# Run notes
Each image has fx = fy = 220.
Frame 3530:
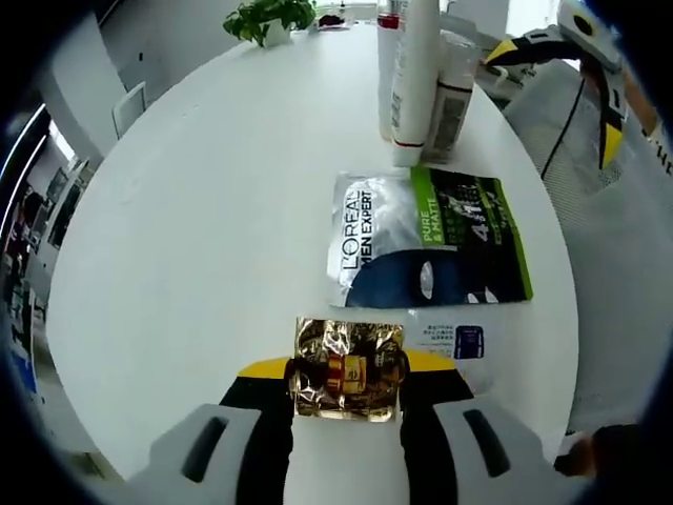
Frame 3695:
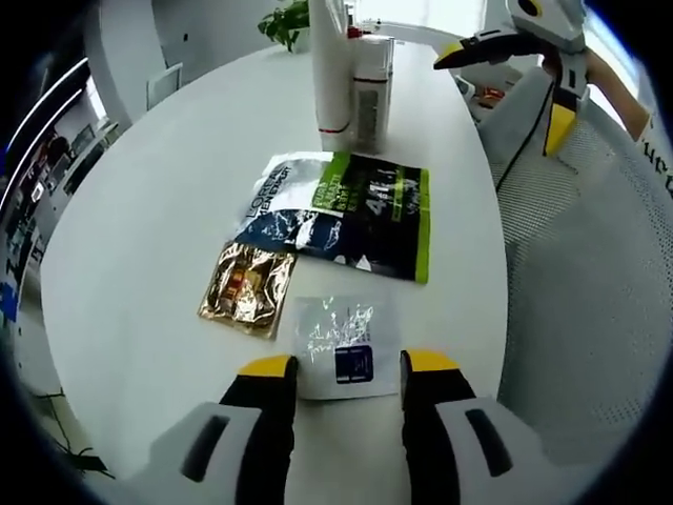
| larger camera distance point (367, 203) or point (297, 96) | point (297, 96) |
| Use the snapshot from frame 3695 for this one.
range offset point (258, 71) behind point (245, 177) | 29.4 cm |
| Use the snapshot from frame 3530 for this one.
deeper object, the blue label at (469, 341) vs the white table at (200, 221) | the white table |
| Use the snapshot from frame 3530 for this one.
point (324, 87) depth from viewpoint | 27.5 cm |
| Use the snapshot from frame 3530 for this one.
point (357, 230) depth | 15.6 cm |
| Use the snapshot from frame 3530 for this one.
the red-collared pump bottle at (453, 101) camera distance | 12.0 cm |
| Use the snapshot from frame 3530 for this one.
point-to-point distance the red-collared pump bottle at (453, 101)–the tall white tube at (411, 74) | 4.7 cm |
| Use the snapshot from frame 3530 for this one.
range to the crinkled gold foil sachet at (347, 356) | 11.2 cm |
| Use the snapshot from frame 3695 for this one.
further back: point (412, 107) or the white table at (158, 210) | point (412, 107) |
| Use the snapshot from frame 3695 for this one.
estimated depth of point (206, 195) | 19.4 cm |
